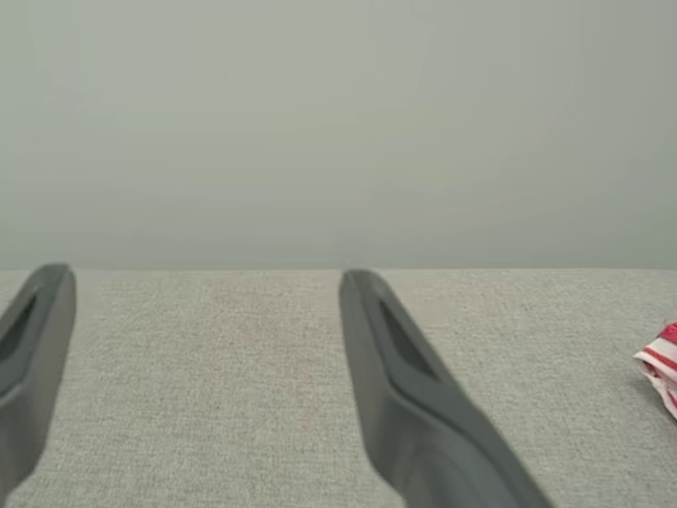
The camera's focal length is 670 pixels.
> The spot at (385,251) or the spot at (222,420): which one is farther away from the camera?
the spot at (385,251)
> Which is closer to the camera if you compare the spot at (95,58) and the spot at (364,499)?
the spot at (364,499)
> What's the range from the camera to the spot at (449,64)?
approximately 24.3 inches
> Based on this photo, what's the distance between the spot at (42,37) and the spot at (385,251)?
approximately 15.9 inches
> Is the spot at (599,242) at less than 20 inches from the camera? Reply YES or NO.
NO
> What depth would a depth sensor at the camera report for the spot at (42,37)?
approximately 23.7 inches
> Checking: how far is the spot at (222,420) from the spot at (95,58)?
approximately 17.0 inches
> Tell me how far it is between the spot at (449,64) and the spot at (364,499).
approximately 16.9 inches
